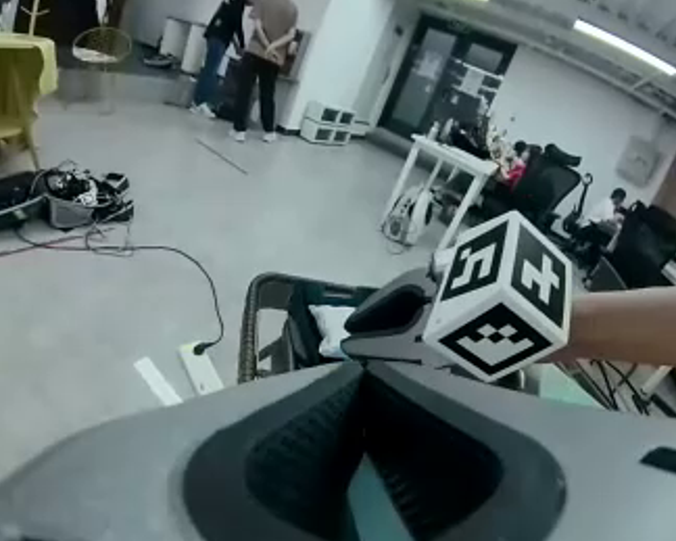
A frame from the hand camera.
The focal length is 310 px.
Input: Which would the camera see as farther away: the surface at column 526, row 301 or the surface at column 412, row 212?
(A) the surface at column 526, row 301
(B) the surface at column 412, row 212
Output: B
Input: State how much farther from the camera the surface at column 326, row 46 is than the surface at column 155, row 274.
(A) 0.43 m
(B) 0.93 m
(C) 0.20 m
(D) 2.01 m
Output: D
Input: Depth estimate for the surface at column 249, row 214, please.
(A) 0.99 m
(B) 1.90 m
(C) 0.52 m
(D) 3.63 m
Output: B
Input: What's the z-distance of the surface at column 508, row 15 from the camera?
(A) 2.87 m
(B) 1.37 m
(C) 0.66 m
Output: A
